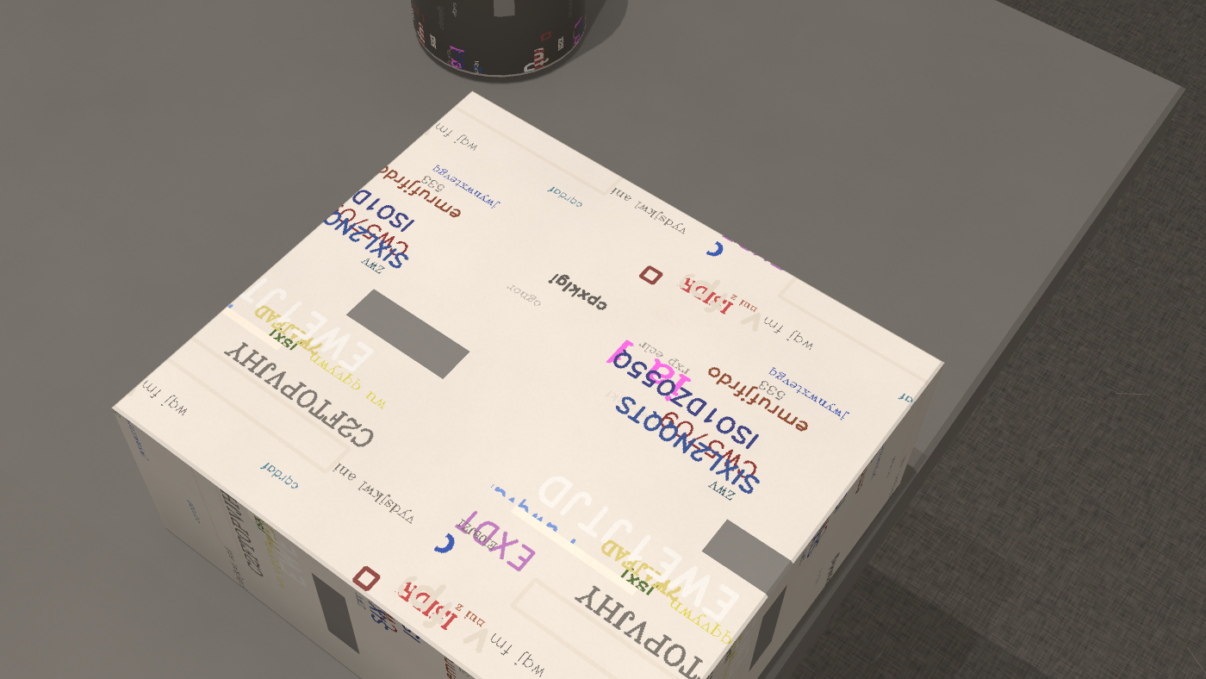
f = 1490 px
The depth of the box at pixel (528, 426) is 386mm.
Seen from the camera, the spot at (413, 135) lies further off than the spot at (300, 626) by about 116mm.
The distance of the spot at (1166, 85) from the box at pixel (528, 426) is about 311mm.
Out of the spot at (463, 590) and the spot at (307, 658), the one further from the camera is the spot at (307, 658).
